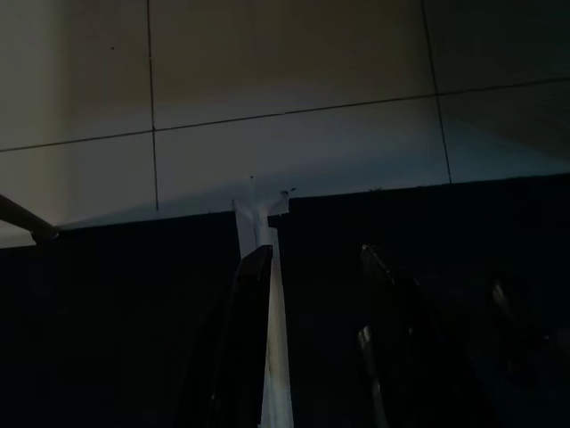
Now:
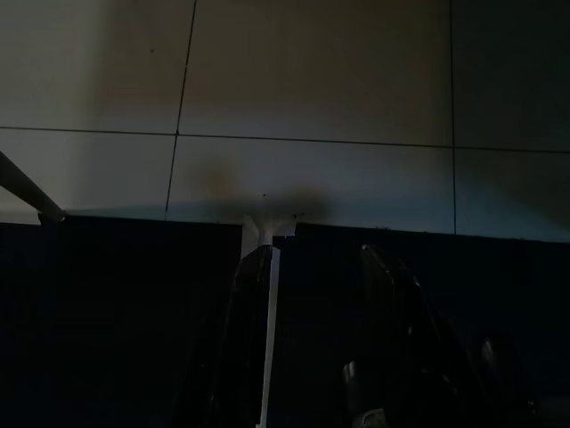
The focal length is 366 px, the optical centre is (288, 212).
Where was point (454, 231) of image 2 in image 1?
[449, 180]
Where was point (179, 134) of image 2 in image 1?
[156, 129]
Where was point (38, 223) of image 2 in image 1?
[34, 243]
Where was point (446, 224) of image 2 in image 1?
[440, 174]
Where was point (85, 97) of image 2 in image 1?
[55, 108]
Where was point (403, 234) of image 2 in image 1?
[398, 193]
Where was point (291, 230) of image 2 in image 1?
[285, 207]
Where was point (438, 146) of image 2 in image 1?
[421, 96]
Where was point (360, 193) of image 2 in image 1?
[348, 159]
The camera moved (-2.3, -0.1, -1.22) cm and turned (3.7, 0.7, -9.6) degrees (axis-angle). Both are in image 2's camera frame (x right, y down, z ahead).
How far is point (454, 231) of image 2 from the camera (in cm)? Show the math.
Match in image 1: (449, 180)
Lens distortion: small
Corrected for the turn = (449, 180) rotated by (-3.7, -0.7, 9.6) degrees = (445, 230)
Disparity in x = 445 - 454 = -9 px, too small to triangulate
Estimated depth ≈ 70.8 cm
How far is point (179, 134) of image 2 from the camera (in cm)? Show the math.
Match in image 1: (156, 129)
Lens distortion: small
Corrected for the turn = (156, 129) rotated by (-3.7, -0.7, 9.6) degrees = (166, 132)
Disparity in x = 166 - 179 = -13 px
Pixels from centre = 166 - 288 = -122 px
Depth = (focal length · move right - pixels from centre · move ahead) / disparity = (366 · (-2.3) - (-122) · (-1.22)) / (-13) = (-841.8 - 148.84) / (-13) = -990.64 / (-13) = 76.2 cm
